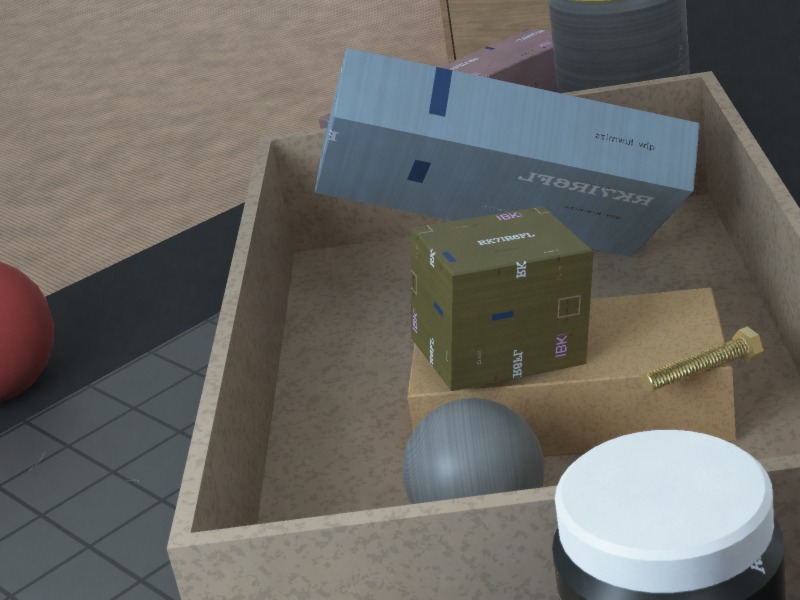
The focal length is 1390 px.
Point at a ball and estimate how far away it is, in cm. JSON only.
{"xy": [471, 453], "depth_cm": 53.0}
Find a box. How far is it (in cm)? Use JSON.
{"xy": [500, 296], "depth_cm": 56.4}
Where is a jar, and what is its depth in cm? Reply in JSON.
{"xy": [667, 522], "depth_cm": 38.4}
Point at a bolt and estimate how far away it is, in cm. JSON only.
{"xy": [706, 360], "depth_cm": 57.2}
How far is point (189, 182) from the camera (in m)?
2.613
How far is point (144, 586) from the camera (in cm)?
57.3
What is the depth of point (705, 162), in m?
0.805
